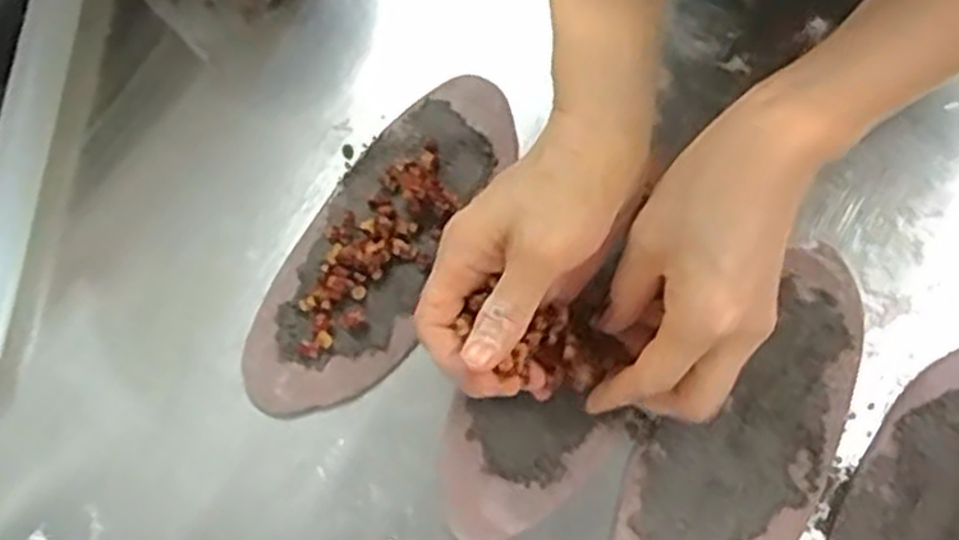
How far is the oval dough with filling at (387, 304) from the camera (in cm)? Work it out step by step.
Opposite edges: (472, 75), (286, 418)
Real size: about 20.4 cm
Size in the image = sqrt((472 - 286)^2 + (418 - 75)^2) = 390 px
Focal length: about 900 px
Distance from the camera = focal length * real size / size in the image = 900 * 20.4 / 390 = 47.1 cm
